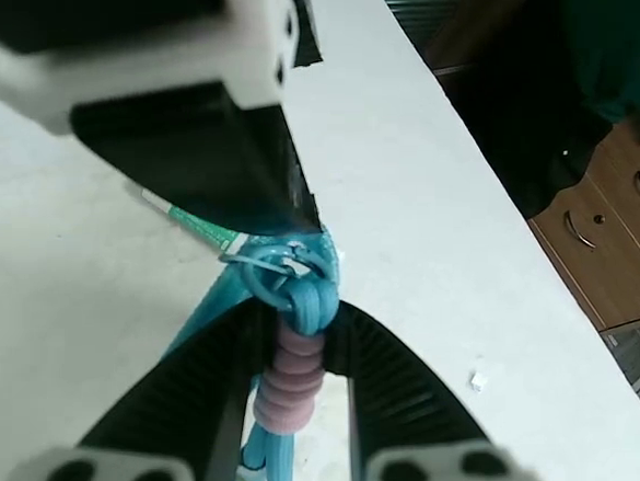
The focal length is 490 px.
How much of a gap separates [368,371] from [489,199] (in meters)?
0.317

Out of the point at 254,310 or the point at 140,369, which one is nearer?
the point at 254,310

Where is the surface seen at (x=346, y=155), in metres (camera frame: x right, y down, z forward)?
(0.018, -0.060, 0.345)

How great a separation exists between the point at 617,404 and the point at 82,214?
0.399 metres

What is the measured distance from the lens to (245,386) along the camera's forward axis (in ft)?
0.368

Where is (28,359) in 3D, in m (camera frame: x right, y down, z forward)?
(-0.144, 0.059, 0.245)

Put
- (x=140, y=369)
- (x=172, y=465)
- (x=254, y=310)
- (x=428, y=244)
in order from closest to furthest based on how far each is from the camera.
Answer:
1. (x=172, y=465)
2. (x=254, y=310)
3. (x=140, y=369)
4. (x=428, y=244)

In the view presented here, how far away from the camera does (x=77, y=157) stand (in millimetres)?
281

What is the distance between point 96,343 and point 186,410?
0.631ft

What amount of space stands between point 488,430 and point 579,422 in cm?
8.2

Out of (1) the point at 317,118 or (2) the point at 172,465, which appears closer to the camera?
(2) the point at 172,465

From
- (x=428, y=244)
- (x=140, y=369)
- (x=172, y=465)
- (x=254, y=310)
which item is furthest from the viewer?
(x=428, y=244)

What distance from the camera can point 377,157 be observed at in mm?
358

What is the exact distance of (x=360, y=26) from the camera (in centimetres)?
39.0

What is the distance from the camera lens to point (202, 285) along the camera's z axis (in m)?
0.285

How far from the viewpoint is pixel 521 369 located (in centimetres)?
35.2

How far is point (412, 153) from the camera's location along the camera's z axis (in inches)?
14.65

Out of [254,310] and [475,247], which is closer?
[254,310]

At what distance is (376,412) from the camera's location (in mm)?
91

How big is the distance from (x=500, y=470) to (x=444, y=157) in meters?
0.331

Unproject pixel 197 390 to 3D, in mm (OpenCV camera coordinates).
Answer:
(-24, 29, 97)

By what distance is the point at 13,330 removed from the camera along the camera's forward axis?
0.808 ft

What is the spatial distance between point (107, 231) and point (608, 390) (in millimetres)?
374
